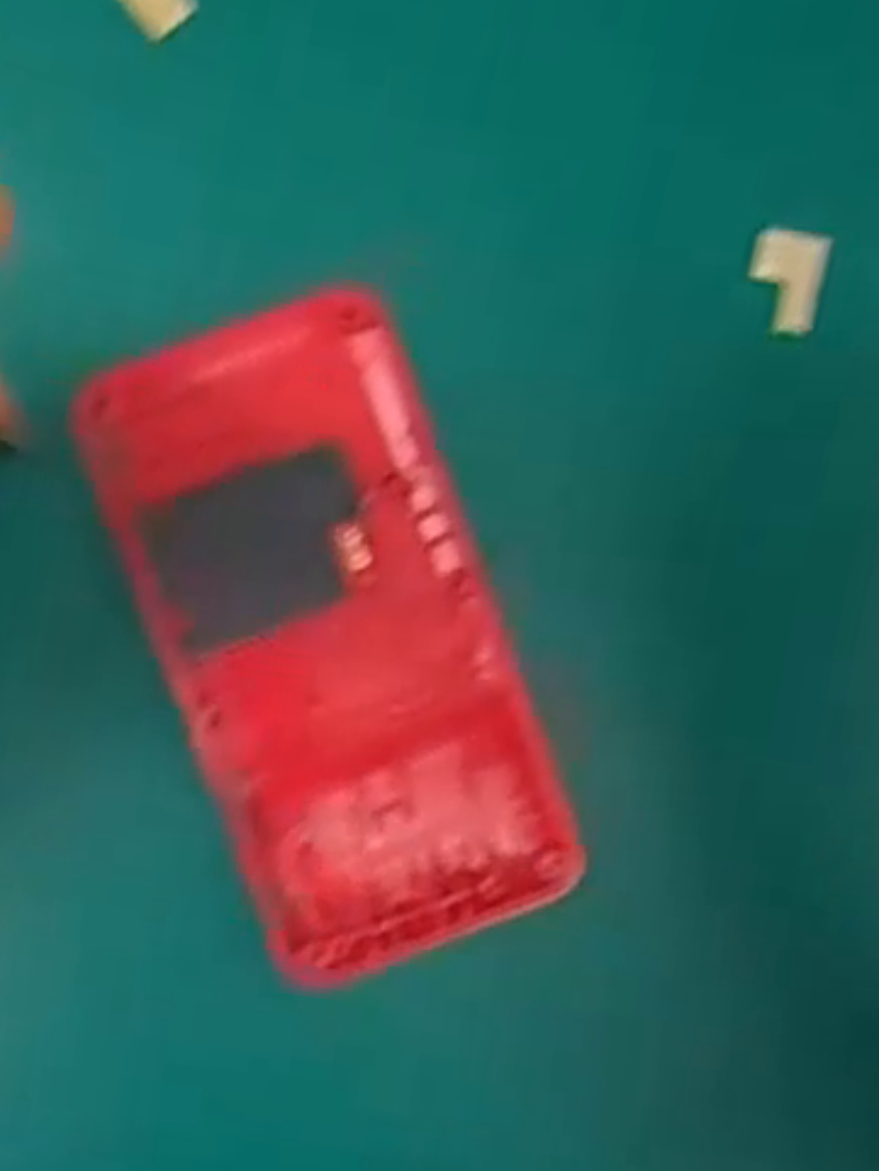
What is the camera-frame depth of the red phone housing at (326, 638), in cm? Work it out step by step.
Edge pixels: (212, 329), (443, 947)
Physical size parallel to the image plane ≈ 12.5 cm
Size in pixels = sqrt((443 - 212)^2 + (947 - 329)^2) = 660 px
Focal length ≈ 1580 px
Depth = focal length * physical size / size in pixels = 1580 * 12.5 / 660 = 29.9 cm
